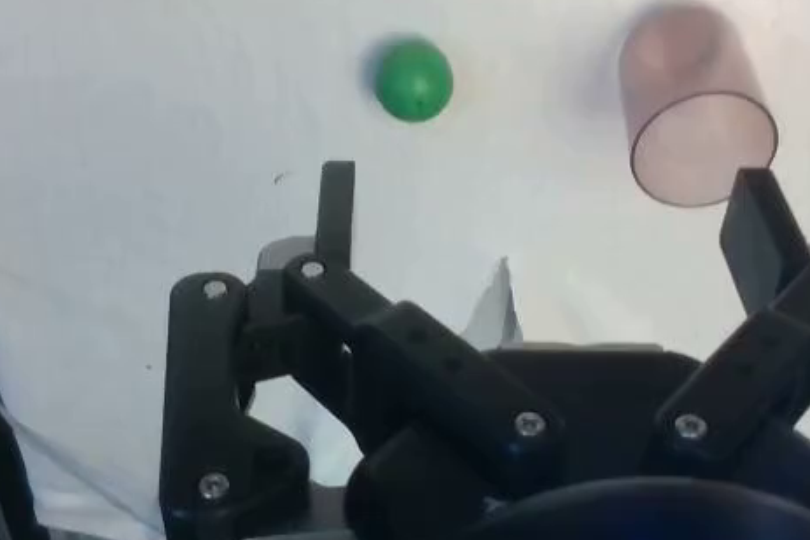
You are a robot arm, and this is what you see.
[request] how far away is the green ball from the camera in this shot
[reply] ~22.4 in
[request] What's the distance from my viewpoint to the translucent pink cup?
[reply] ~19.8 in
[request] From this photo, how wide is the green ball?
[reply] ~1.6 in
